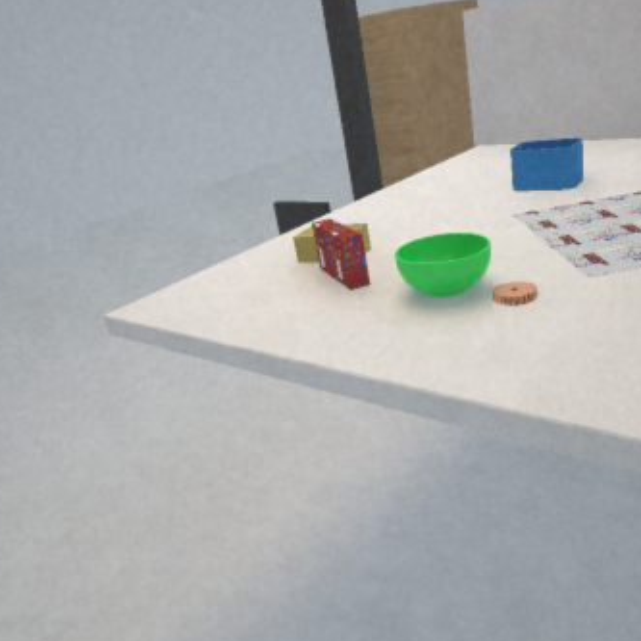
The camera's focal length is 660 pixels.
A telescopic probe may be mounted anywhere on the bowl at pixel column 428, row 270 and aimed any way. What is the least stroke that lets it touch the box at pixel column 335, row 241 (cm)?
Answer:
4.9 cm
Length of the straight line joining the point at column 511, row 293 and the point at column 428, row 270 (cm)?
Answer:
9.0 cm
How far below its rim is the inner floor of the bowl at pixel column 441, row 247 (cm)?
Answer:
4.8 cm
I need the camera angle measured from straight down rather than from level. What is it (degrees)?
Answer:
68 degrees
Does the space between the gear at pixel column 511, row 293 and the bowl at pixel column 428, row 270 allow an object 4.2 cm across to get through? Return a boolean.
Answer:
false
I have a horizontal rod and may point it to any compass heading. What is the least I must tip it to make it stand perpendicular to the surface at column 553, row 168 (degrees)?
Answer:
0 degrees
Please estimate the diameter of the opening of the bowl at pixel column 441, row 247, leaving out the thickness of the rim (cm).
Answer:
10.2 cm
